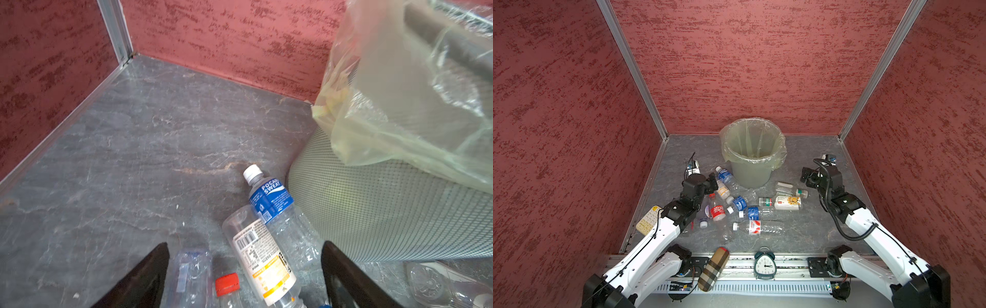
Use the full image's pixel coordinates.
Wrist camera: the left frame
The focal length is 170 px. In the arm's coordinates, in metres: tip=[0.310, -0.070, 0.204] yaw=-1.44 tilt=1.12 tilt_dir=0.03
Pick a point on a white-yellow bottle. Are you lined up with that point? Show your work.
White-yellow bottle: at (266, 261)
Going straight down, the gripper lands at: (213, 277)
Gap right in the image ≈ 0.061 m
Gap up in the image ≈ 0.013 m
Image right, in the arm's axes = (cos(yaw), sin(yaw)) = (cos(-1.44), sin(-1.44)) = (0.130, -0.991)
Image up, in the arm's axes = (-sin(yaw), cos(yaw)) = (0.991, 0.130)
Move = gap right × image right + gap up × image up = 0.061 × (0.130, -0.991) + 0.013 × (0.991, 0.130) = (0.021, -0.059) m
Goal = tip + move = (0.310, -0.070) + (0.021, -0.059) = (0.331, -0.129) m
Distance to move = √(0.021² + (-0.059)²) = 0.063 m
Lined up (within 0.02 m)? 0.063 ≥ 0.02, so no
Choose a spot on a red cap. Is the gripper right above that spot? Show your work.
Red cap: at (227, 283)
Going straight down, the gripper lands at: (213, 277)
Gap right in the image ≈ 0.015 m
Gap up in the image ≈ -0.008 m
Image right, in the arm's axes = (cos(yaw), sin(yaw)) = (cos(-1.44), sin(-1.44)) = (0.130, -0.991)
Image up, in the arm's axes = (-sin(yaw), cos(yaw)) = (0.991, 0.130)
Move = gap right × image right + gap up × image up = 0.015 × (0.130, -0.991) + (-0.008) × (0.991, 0.130) = (-0.006, -0.016) m
Goal = tip + move = (0.310, -0.070) + (-0.006, -0.016) = (0.304, -0.086) m
Distance to move = √((-0.006)² + (-0.016)²) = 0.017 m
Lined up (within 0.02 m)? 0.017 < 0.02, so yes
